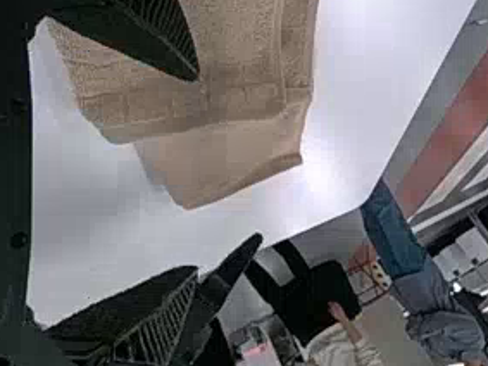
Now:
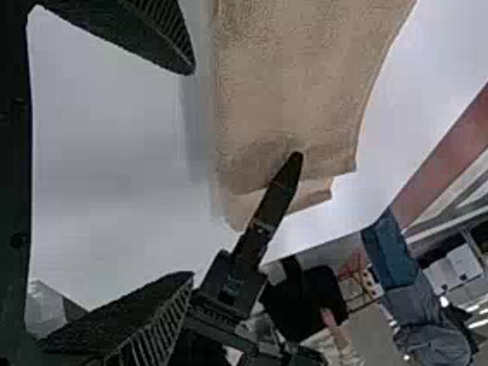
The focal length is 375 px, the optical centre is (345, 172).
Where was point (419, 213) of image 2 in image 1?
[424, 199]
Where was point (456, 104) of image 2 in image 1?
[440, 36]
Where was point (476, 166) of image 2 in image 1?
[478, 146]
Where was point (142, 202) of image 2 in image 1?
[58, 175]
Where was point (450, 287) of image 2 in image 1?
[462, 272]
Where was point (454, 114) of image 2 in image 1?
[440, 52]
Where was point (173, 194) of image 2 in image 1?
[99, 163]
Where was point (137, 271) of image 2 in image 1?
[87, 267]
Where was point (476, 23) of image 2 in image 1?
out of view
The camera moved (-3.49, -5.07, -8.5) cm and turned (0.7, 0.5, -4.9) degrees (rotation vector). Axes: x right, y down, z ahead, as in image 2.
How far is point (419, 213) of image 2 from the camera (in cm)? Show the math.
Same point in image 1: (424, 199)
Lens distortion: small
With the camera's turn undone = (424, 199) rotated by (-0.7, -0.5, 4.9) degrees = (418, 210)
Parallax in y = 210 - 213 = -3 px, too small to triangulate
Depth by eye ≈ 517.5 cm
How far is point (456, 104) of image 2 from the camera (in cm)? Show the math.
Same point in image 1: (440, 36)
Lens distortion: small
With the camera's turn undone = (440, 36) rotated by (-0.7, -0.5, 4.9) degrees = (447, 50)
Parallax in y = 50 - 104 = -54 px
Pixels from centre = 50 - 172 = -122 px
Depth = (focal length · move down - pixels from centre · move ahead) / parallax = (375 · (-5.07) - (-122) · (-8.5)) / (-54) = (-1901.25 - 1037) / (-54) = -2938.25 / (-54) = 54.4 cm
